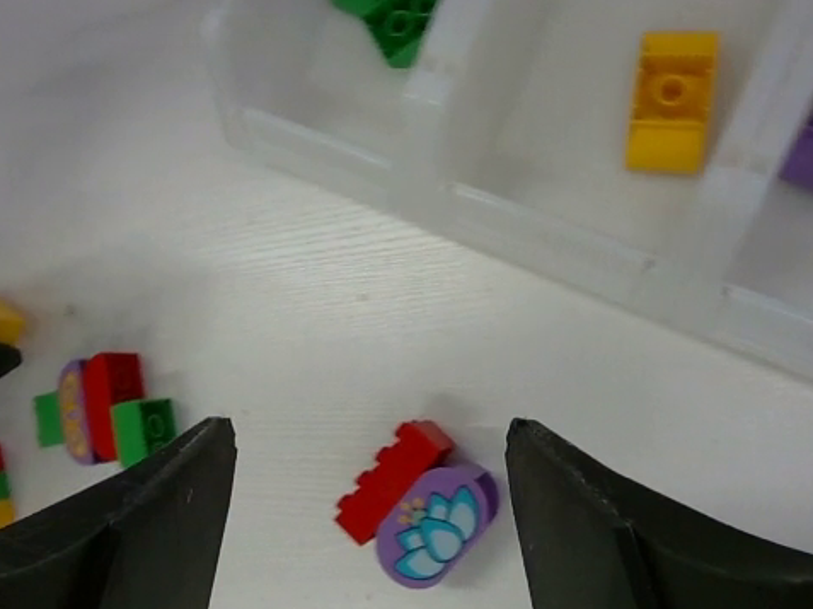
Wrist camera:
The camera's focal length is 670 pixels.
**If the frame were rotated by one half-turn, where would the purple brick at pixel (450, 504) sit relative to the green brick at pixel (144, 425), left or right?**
left

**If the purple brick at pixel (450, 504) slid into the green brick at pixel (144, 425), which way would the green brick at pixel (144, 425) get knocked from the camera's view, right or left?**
left

